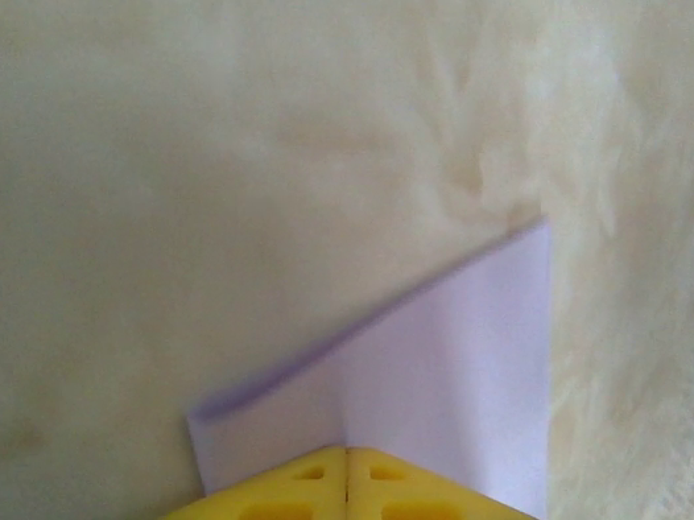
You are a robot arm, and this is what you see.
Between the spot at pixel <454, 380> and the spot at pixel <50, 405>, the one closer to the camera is the spot at pixel <50, 405>.
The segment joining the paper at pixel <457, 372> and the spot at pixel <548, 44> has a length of 7.4 centimeters.
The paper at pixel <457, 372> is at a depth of 11.3 centimeters.
